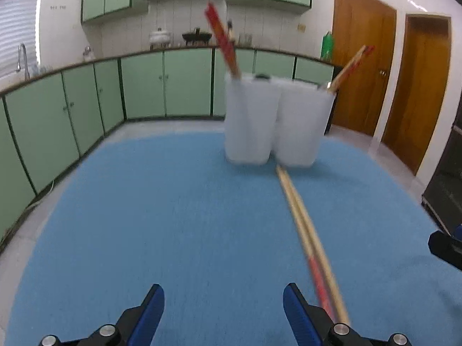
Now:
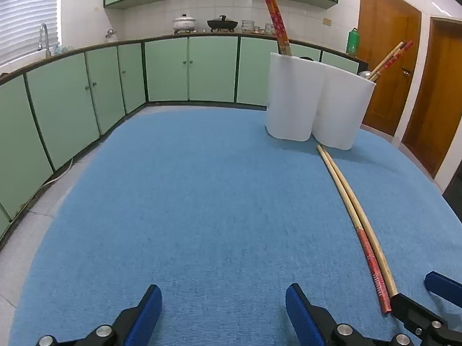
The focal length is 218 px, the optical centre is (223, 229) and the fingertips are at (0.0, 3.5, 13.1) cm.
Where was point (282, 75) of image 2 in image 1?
[236, 99]
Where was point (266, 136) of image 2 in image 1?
[226, 160]
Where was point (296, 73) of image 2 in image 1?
[248, 97]
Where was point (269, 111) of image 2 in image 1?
[226, 135]
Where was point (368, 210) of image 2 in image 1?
[324, 233]
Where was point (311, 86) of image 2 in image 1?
[265, 107]
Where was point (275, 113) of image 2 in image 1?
[231, 137]
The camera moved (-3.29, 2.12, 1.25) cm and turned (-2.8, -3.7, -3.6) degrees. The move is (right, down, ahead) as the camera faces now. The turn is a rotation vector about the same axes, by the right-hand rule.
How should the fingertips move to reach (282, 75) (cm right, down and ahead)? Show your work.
Same point in image 1: (236, 99)
Lens distortion: too large to triangulate
Depth by eye ≈ 21.1 cm
Right of the camera ≈ 7.2 cm
Down from the camera ≈ -19.0 cm
Offset = (right, down, depth) − fingertips = (7.2, -19.0, 21.1) − (0.0, 3.5, 13.1) = (7.2, -22.5, 8.0) cm
Between the fingers? no
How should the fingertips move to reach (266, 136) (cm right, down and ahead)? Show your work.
Same point in image 1: (226, 160)
Lens distortion: too large to triangulate
Depth by eye ≈ 28.5 cm
Right of the camera ≈ 6.2 cm
Down from the camera ≈ -13.3 cm
Offset = (right, down, depth) − fingertips = (6.2, -13.3, 28.5) − (0.0, 3.5, 13.1) = (6.2, -16.8, 15.4) cm
Between the fingers? no
